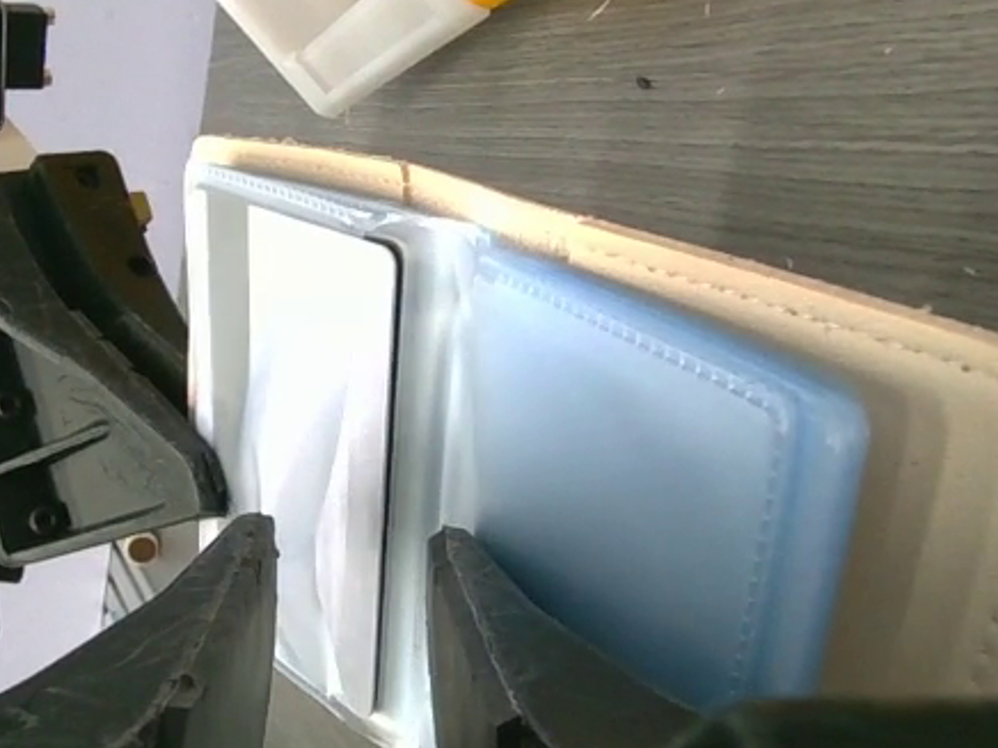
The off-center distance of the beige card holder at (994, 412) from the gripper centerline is 6 centimetres to the right.
